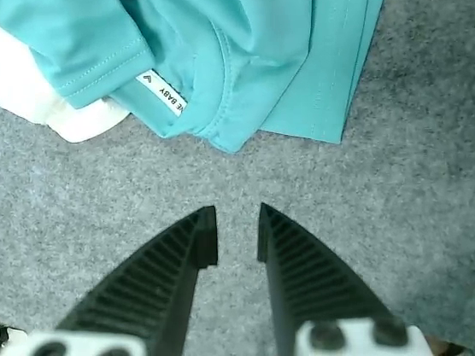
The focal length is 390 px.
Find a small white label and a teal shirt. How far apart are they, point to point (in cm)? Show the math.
Small white label: pixel (149, 78), depth ≈ 23.2 cm
Teal shirt: pixel (255, 33), depth ≈ 19.8 cm
Offset in the image plane ≈ 6.4 cm
Depth offset = 23.2 - 19.8 = 3.4 cm
Total distance = √(offset in the image plane² + depth offset²) = √(6.4² + 3.4²) = 7.2 cm
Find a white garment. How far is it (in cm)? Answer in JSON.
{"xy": [16, 84], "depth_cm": 21.7}
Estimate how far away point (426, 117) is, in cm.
22.2
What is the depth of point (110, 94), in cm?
22.9
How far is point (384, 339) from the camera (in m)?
0.08
